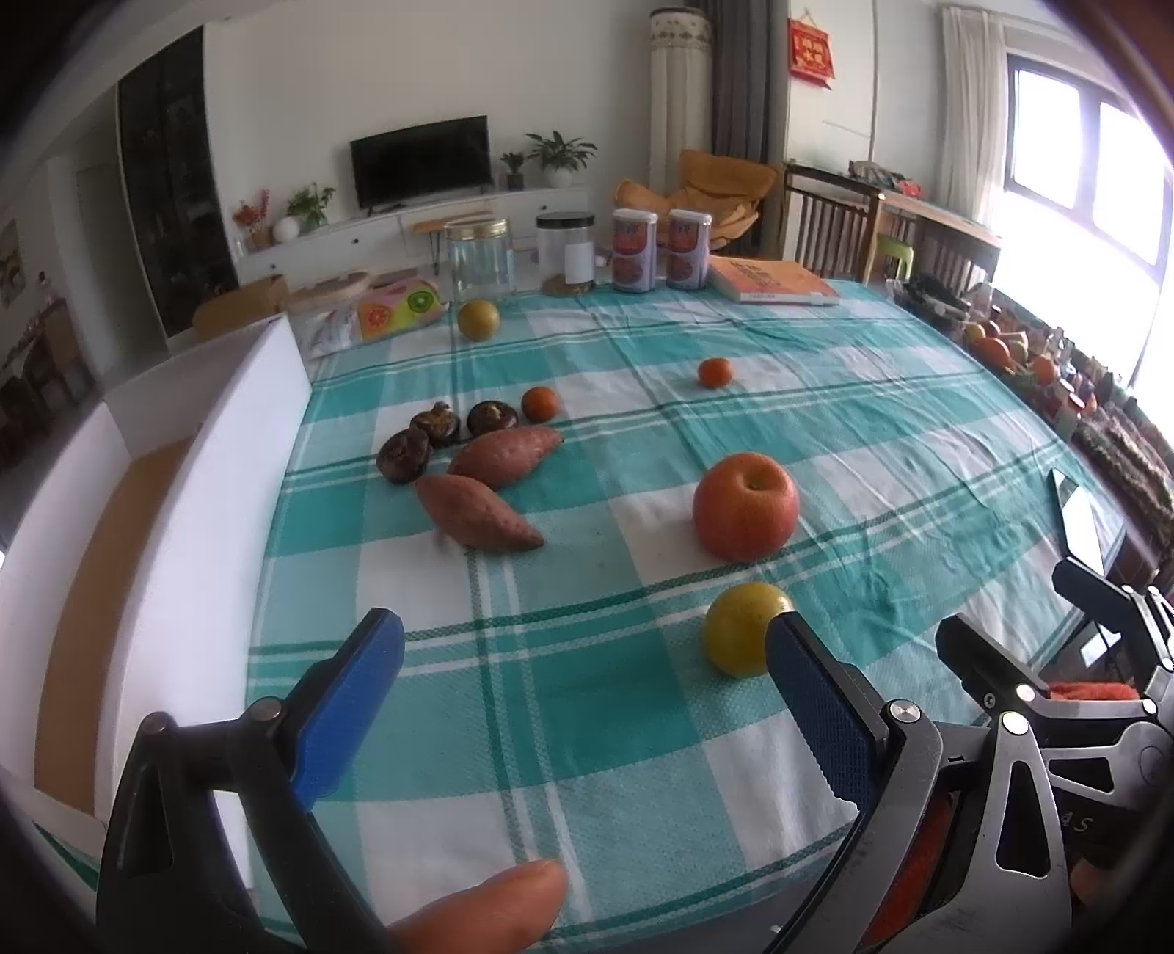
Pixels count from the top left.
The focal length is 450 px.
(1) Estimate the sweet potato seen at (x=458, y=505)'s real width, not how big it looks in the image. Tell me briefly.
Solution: 0.04 meters, roughly.
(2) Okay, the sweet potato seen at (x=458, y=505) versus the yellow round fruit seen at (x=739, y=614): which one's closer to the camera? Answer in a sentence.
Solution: The nearer one is the yellow round fruit.
